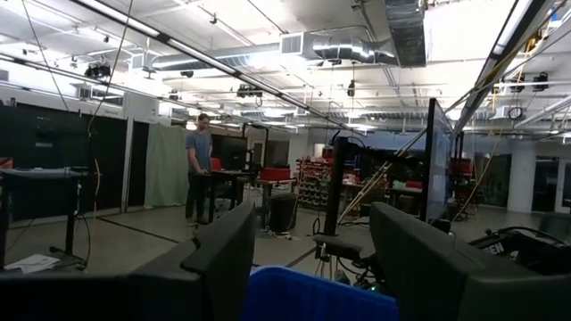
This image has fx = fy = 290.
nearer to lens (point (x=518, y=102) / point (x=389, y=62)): point (x=389, y=62)
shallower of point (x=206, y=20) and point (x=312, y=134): point (x=206, y=20)
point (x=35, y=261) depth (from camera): 2.55m
